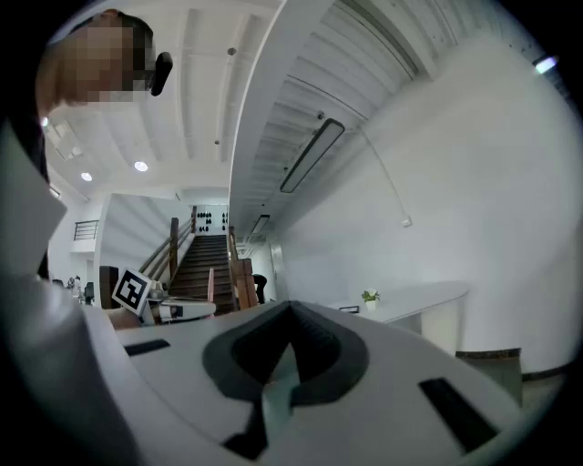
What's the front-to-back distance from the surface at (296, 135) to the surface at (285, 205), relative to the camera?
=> about 1.80m
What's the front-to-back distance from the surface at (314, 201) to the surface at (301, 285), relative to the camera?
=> about 0.51m
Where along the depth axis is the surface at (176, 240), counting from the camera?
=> about 2.64m
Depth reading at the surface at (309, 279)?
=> about 2.57m
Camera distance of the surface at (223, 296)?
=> about 2.38m
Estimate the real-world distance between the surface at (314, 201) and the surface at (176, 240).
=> about 3.22m
